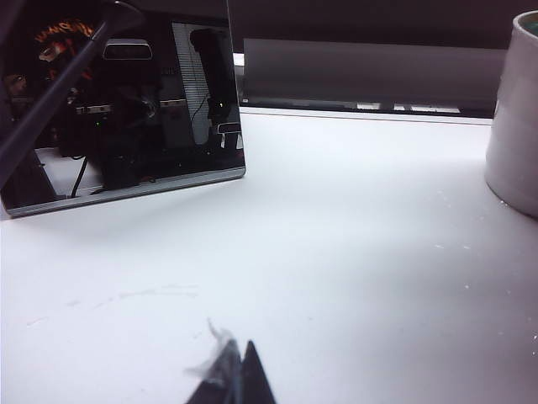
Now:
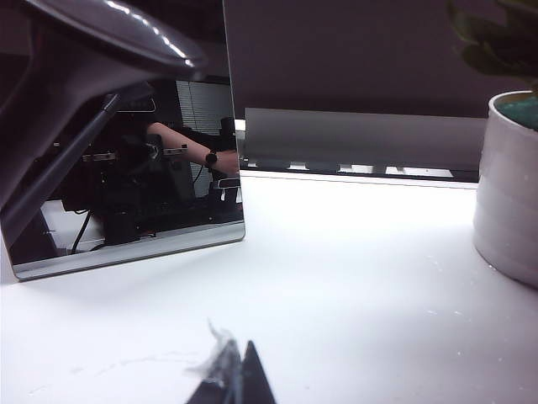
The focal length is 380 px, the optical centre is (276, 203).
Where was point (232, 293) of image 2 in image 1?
[233, 230]
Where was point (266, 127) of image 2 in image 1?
[266, 61]
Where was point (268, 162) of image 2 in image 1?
[269, 100]
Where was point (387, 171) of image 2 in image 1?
[395, 107]
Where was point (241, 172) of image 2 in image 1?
[241, 110]
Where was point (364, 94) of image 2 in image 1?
[373, 22]
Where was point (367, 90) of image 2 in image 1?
[376, 17]
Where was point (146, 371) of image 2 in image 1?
[146, 305]
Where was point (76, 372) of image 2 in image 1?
[75, 307]
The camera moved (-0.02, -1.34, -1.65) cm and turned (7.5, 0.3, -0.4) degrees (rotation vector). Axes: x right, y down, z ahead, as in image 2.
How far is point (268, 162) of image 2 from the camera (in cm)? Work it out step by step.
In image 1: (269, 100)
Lens distortion: small
With the camera's turn undone = (269, 100) rotated by (-7.5, -0.3, 0.4) degrees = (268, 152)
Parallax in y = 152 - 162 = -10 px
Pixels from centre = 152 - 203 = -51 px
Depth = (focal length * move down - pixels from centre * move ahead) / parallax = (380 * (-1.34) - (-51) * (-1.65)) / (-10) = (-509.2 - 84.15) / (-10) = -593.35 / (-10) = 59.3 cm
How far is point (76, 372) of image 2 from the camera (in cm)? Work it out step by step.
In image 1: (75, 307)
Lens distortion: small
With the camera's turn undone = (75, 307) rotated by (-7.5, -0.3, 0.4) degrees = (62, 362)
Parallax in x = 62 - 76 = -14 px
Pixels from centre = 62 - 276 = -214 px
Depth = (focal length * move right - pixels from centre * move ahead) / parallax = (380 * (-0.02) - (-214) * (-1.65)) / (-14) = (-7.6 - 353.1) / (-14) = -360.7 / (-14) = 25.8 cm
